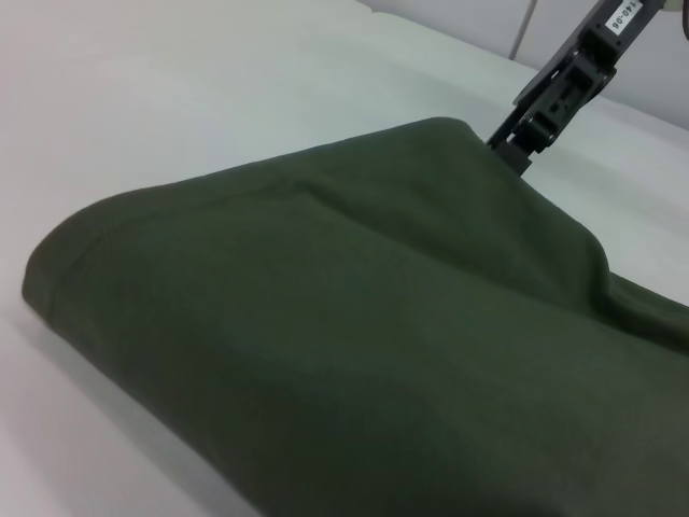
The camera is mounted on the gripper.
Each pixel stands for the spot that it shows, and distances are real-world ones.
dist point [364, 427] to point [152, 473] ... 0.069 m
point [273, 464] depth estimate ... 0.201 m
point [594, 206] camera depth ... 0.476 m
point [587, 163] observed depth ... 0.547 m
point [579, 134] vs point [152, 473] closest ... point [152, 473]
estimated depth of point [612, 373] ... 0.284 m
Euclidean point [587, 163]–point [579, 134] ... 0.070 m
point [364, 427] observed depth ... 0.205 m
